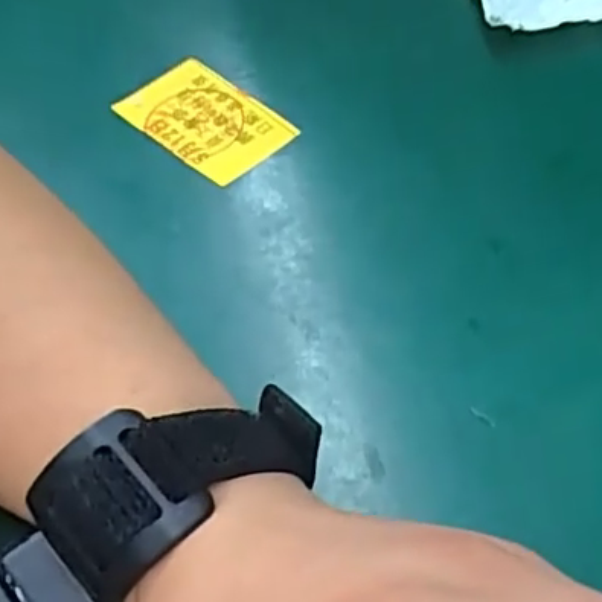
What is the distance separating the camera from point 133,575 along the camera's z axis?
0.185 meters

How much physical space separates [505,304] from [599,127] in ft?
0.300

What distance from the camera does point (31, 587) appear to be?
204 millimetres

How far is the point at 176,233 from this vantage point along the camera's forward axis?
313mm

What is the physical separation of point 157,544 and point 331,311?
0.393ft

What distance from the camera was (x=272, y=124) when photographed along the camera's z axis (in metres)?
0.334

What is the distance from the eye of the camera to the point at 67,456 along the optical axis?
0.196 metres

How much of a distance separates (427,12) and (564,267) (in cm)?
14.7

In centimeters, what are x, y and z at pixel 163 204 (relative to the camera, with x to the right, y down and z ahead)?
(-4.8, -3.4, 32.1)

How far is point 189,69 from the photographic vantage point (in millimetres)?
355

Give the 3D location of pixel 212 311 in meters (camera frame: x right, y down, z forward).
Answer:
(-0.028, 0.004, 0.289)

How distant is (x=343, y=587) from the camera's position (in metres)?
0.143

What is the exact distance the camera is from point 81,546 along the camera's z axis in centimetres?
19.0

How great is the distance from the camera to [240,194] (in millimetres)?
317

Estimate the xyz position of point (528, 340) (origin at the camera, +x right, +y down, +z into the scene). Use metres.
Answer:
(0.076, 0.013, 0.276)
